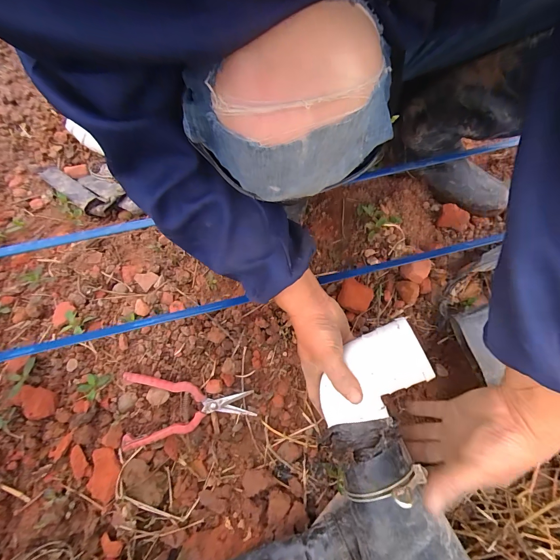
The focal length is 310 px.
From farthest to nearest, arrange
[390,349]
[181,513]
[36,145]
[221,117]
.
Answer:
[36,145], [181,513], [390,349], [221,117]

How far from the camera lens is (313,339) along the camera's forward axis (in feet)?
1.13

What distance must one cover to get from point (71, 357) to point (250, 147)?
0.45 metres

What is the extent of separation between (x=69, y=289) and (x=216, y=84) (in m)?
0.47

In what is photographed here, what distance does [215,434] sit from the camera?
0.45m

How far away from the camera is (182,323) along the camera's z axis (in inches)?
18.66

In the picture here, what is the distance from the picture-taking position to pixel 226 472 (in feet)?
1.45

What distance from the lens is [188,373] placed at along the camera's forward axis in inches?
18.19

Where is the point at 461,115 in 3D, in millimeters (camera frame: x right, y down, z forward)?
(271, -246, 463)

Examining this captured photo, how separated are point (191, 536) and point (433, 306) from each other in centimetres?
47.5

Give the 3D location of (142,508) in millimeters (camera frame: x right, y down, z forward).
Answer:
(-189, 315, 428)

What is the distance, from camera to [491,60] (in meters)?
0.37

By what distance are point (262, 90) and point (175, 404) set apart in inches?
17.05

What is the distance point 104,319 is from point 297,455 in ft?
1.16

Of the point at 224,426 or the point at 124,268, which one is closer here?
the point at 224,426

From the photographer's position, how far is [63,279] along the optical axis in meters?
0.54

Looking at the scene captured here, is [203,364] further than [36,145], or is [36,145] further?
[36,145]

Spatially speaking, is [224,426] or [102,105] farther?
[224,426]

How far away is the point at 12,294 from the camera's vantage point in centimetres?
53.4

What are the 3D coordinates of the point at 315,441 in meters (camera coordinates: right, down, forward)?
(0.051, 0.231, 0.443)

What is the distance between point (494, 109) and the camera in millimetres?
427

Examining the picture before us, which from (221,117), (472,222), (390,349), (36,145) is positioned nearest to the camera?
(221,117)

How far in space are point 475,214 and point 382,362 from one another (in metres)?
0.36
